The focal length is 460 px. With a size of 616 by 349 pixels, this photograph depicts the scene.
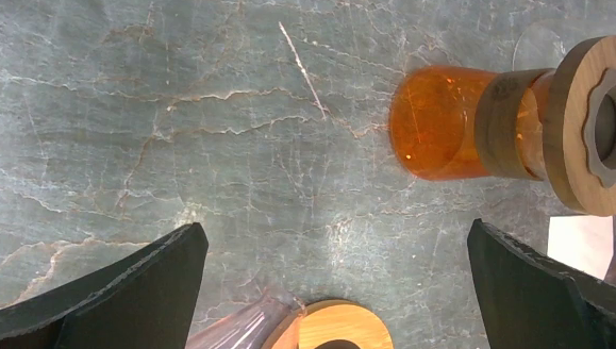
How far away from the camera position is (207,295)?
286 mm

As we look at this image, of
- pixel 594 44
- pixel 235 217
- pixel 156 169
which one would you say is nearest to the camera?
pixel 594 44

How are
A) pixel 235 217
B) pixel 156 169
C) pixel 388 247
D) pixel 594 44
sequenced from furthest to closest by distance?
pixel 388 247
pixel 235 217
pixel 156 169
pixel 594 44

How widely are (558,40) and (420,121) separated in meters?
0.217

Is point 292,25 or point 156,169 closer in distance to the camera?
point 156,169

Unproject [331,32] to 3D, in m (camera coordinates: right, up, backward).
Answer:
(0.016, 0.096, -0.309)

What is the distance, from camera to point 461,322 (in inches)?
16.01

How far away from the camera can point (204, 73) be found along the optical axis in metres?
0.271

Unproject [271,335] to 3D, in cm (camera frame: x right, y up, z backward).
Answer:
(-2.3, -10.6, -30.3)

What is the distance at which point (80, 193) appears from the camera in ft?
0.809

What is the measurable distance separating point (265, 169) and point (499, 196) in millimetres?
238

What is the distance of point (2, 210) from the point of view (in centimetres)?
23.1

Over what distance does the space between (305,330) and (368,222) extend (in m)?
0.089

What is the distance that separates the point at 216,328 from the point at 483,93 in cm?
22.3

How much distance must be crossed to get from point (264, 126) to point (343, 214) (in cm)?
8.7

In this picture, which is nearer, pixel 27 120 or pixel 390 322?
pixel 27 120

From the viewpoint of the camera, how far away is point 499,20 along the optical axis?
390 millimetres

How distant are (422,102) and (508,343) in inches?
9.22

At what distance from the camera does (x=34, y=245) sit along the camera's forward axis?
23.9 centimetres

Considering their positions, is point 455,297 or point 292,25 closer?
point 292,25

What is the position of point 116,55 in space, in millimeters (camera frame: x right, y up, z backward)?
(-100, 62, -248)

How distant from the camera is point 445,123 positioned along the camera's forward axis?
0.307 m

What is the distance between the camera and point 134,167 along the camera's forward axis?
0.846ft
